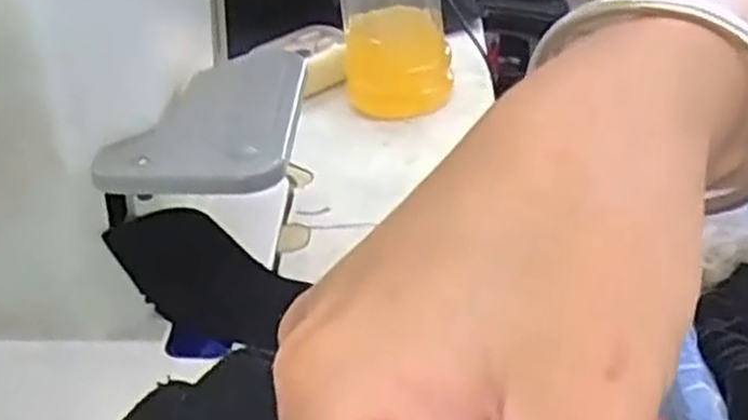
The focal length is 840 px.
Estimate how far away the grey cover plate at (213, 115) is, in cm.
34.8
